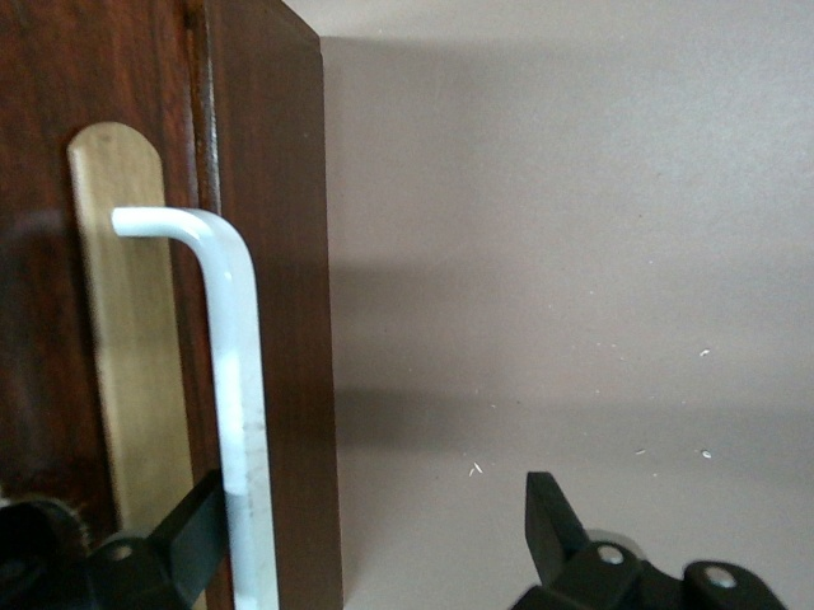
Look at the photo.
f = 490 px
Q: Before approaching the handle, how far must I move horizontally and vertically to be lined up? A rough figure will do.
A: Left 1 inch and up 3 inches
